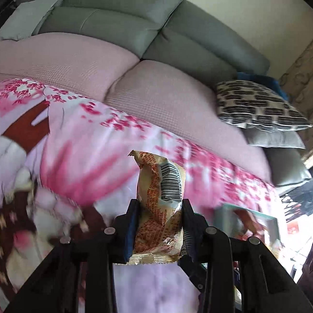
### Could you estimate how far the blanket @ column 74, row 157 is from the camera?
7.6 in

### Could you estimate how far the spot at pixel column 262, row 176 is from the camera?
19.1 in

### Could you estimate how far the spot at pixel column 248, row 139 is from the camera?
20.3 in

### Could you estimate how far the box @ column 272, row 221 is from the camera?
12.8 in

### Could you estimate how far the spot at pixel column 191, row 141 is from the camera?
14.4 in

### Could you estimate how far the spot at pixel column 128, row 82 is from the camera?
16.4 in

